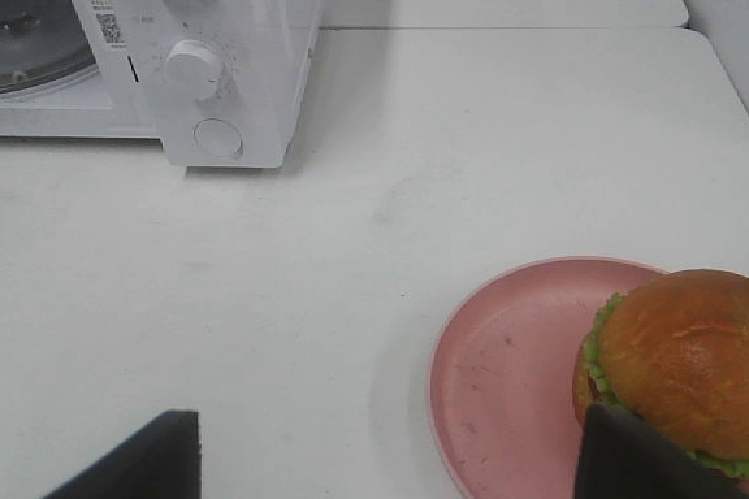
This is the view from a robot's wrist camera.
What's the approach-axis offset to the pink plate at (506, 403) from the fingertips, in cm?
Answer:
23.5 centimeters
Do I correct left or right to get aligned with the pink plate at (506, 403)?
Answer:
right
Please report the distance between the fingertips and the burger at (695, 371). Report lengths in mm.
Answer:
227 millimeters
